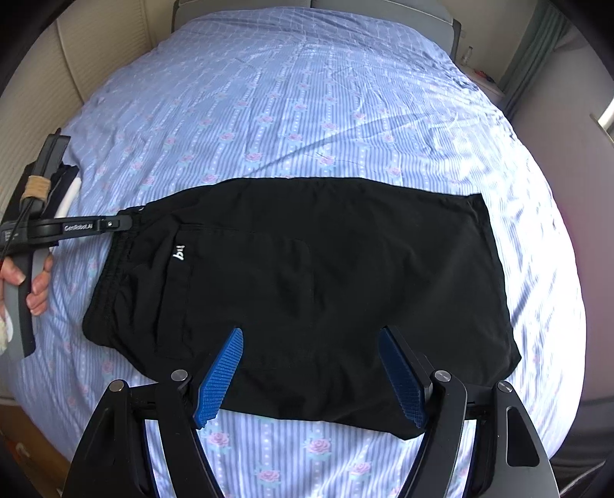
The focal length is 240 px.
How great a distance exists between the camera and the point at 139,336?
0.620 ft

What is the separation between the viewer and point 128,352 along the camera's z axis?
18.1 cm

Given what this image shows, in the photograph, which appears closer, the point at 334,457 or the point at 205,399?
the point at 205,399

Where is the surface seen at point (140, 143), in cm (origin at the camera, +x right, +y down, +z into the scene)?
(-29.9, -21.2, 29.8)

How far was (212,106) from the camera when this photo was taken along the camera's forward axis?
1.103 feet

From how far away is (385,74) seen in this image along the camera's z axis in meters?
0.459

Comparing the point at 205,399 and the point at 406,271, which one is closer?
the point at 205,399

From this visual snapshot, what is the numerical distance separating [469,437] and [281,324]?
0.282 metres

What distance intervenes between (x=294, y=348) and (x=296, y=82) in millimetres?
485

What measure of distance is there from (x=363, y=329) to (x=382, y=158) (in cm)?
24.9

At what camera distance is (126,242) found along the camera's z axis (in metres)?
0.223

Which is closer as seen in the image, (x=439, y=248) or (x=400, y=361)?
(x=400, y=361)

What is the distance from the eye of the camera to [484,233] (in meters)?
0.283

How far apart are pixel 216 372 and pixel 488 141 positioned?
0.670 m

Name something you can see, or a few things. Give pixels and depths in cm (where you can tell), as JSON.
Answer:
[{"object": "waistband", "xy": [111, 276], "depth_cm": 20.7}, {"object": "pants", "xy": [307, 276], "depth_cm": 23.5}, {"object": "headboard", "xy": [245, 3]}, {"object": "bed", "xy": [307, 115], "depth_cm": 33.9}]

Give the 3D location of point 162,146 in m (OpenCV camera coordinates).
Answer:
(-0.238, -0.191, 0.296)

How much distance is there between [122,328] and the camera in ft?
0.620

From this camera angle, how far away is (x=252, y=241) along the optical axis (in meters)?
0.241
